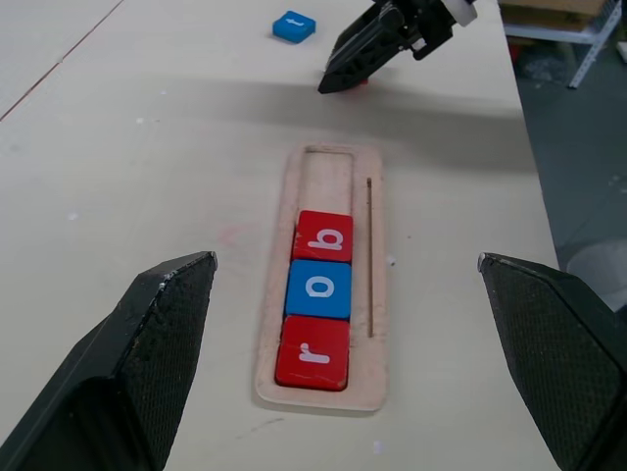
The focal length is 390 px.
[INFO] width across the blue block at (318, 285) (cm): 3
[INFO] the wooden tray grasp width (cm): 6
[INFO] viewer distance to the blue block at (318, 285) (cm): 19
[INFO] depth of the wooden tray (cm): 24
